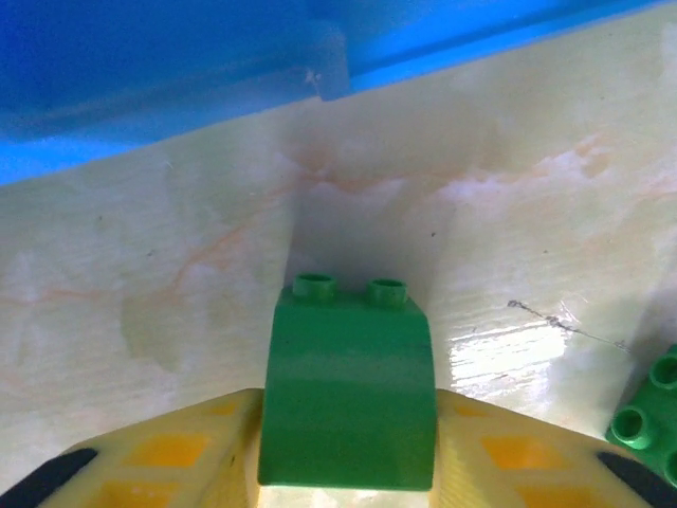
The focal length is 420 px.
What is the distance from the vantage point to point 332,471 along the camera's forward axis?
0.250 feet

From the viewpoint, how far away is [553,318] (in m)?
0.104

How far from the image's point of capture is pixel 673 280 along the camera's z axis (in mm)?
104

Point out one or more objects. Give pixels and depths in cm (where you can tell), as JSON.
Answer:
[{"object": "blue containers", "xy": [159, 95]}, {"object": "green lego", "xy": [349, 392], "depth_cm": 7.8}]

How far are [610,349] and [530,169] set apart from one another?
0.052 m

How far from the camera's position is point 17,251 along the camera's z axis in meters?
0.094

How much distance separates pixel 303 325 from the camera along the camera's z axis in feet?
0.274

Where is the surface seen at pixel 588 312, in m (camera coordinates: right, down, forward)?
(0.063, 0.015, 0.105)

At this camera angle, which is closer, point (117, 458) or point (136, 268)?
point (117, 458)

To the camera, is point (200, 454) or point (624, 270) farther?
point (624, 270)

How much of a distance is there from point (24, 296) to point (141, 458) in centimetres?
5.7

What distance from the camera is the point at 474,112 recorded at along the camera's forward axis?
0.095 meters

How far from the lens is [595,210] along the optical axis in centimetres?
10.0

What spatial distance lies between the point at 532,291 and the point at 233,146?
8.0cm

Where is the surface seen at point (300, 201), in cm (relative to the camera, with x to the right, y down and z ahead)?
(-0.9, -1.2, 9.6)

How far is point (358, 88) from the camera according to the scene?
0.067m

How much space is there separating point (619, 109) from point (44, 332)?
0.146m
